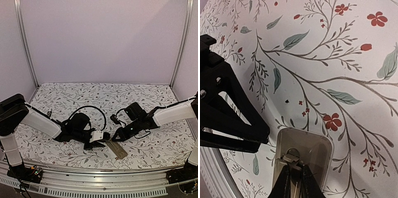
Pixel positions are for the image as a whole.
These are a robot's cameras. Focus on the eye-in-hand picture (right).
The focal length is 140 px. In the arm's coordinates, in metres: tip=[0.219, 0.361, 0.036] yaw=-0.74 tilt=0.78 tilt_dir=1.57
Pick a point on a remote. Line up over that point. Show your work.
Remote: at (321, 142)
Where the gripper would land: (295, 170)
Error right in the image ≈ 0.014 m
Error up in the image ≈ 0.019 m
Image right, in the arm's axes = (cos(yaw), sin(yaw)) = (cos(-0.74), sin(-0.74)) = (0.738, -0.674)
Image up, in the arm's axes = (-sin(yaw), cos(yaw)) = (0.674, 0.738)
Move = error right × image right + error up × image up = 0.014 × (0.738, -0.674) + 0.019 × (0.674, 0.738) = (0.023, 0.005) m
Target = tip + move = (0.219, 0.361) + (0.023, 0.005) = (0.242, 0.366) m
Distance to move = √(0.023² + 0.005²) = 0.024 m
Lined up already (within 0.02 m)? 0.024 ≥ 0.02, so no
